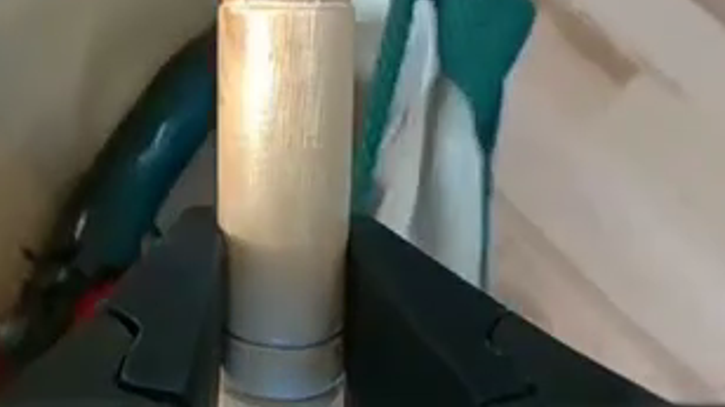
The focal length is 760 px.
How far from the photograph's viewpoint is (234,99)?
93 millimetres

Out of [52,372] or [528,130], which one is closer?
[52,372]

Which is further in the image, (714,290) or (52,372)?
(714,290)

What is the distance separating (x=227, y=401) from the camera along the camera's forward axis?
103 mm

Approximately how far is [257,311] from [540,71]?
0.24 metres

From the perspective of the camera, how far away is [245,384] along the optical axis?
10.1 centimetres

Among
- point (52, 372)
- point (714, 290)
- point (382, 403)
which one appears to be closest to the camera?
point (52, 372)

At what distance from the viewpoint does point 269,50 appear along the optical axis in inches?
3.54

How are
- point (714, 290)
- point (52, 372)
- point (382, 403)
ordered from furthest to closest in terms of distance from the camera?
point (714, 290) → point (382, 403) → point (52, 372)

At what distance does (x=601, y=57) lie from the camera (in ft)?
1.06

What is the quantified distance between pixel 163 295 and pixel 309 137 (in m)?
0.03

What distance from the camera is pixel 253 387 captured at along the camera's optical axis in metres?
0.10

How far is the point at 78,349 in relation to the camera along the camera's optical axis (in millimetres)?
65

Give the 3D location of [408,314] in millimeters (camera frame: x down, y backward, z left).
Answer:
(11, -82, -4)

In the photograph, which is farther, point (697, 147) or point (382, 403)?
point (697, 147)

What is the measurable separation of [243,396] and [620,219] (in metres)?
0.23

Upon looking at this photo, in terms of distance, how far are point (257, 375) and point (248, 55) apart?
0.04 m

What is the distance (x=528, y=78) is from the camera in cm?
31.3

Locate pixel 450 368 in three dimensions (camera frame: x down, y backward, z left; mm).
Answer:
(15, -73, -7)

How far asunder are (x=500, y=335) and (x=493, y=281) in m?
0.21

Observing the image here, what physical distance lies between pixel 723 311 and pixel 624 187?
0.05 m

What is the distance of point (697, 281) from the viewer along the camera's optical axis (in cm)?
29.6

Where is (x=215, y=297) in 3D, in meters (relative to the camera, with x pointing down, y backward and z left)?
(0.010, -0.085, 0.017)
